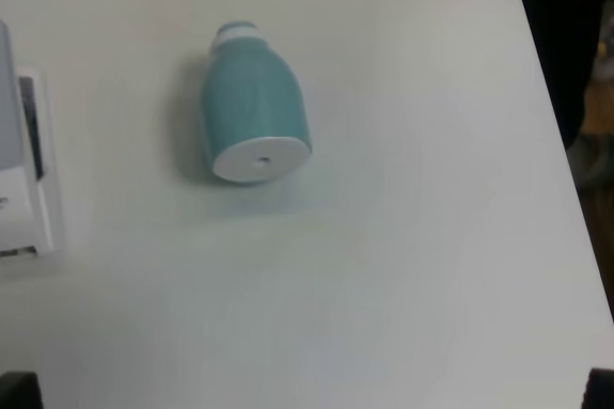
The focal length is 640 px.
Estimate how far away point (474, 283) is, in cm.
42.6
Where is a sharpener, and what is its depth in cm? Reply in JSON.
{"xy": [251, 107], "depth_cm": 35.0}
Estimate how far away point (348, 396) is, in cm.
39.9
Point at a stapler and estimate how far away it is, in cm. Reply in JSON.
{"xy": [0, 140], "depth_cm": 35.5}
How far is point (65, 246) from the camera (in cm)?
41.2
